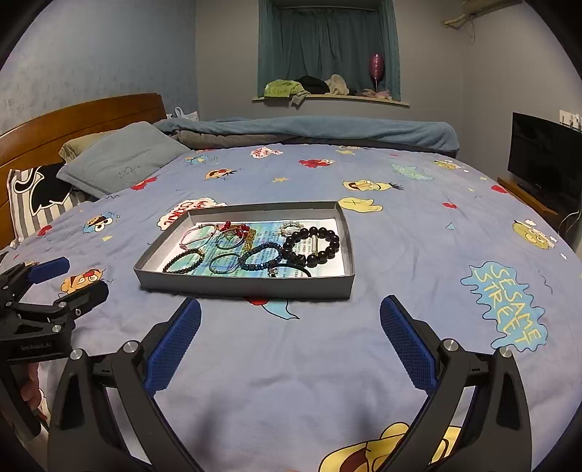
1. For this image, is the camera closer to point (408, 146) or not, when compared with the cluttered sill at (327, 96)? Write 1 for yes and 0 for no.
1
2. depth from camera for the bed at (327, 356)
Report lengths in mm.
177 millimeters
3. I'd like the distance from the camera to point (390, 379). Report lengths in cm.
14.5 centimeters
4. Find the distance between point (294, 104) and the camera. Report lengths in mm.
2006 millimeters
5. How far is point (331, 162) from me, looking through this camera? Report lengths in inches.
30.5 inches
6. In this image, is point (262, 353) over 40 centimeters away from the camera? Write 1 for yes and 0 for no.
0
